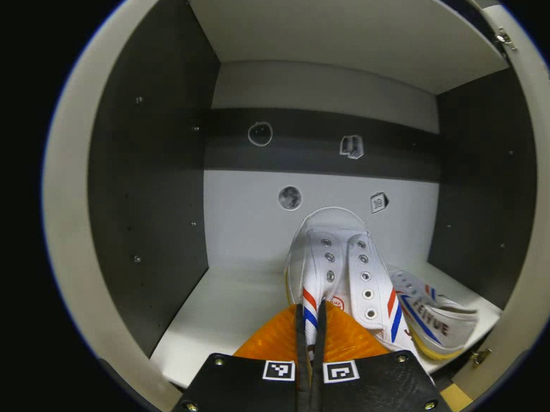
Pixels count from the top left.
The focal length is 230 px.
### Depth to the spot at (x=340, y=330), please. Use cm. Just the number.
9.3

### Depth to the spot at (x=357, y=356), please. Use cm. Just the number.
7.1

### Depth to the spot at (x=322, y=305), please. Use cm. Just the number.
11.6

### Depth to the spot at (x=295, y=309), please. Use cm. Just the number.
11.3

